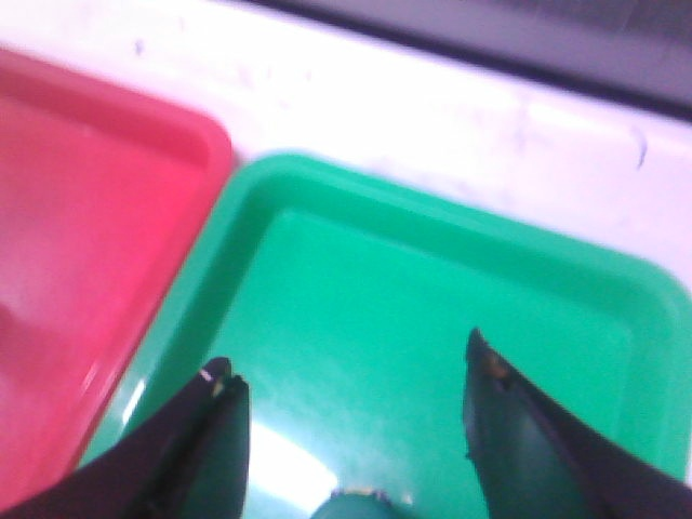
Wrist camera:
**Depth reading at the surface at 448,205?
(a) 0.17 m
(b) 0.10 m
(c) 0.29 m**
(c) 0.29 m

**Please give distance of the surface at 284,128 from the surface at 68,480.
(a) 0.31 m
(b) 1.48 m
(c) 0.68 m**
(a) 0.31 m

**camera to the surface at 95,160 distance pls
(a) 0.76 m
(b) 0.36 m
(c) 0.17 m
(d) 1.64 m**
(b) 0.36 m

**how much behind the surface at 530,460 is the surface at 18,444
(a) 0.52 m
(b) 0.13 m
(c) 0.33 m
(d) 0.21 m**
(d) 0.21 m

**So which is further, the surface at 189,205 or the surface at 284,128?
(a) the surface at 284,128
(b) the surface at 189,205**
(a) the surface at 284,128

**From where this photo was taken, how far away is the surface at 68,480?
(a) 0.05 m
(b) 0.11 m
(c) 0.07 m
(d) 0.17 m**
(c) 0.07 m

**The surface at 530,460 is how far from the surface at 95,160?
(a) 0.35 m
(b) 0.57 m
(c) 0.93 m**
(a) 0.35 m

